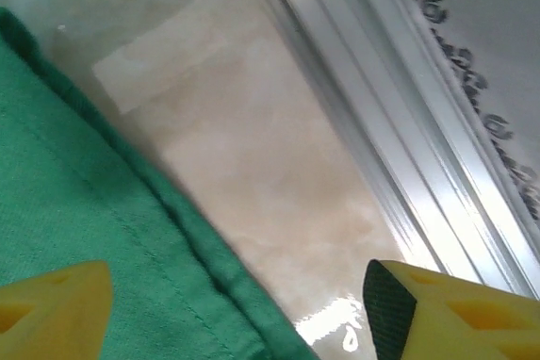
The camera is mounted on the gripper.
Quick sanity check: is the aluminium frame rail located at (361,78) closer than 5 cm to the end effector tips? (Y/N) N
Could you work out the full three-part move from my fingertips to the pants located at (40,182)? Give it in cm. It's 6 cm to the left, 1 cm up and 3 cm forward.
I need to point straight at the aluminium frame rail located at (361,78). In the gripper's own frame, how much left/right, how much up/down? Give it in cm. Aligning the claw with the aluminium frame rail located at (361,78) in gripper coordinates takes 4 cm to the right and 3 cm up.
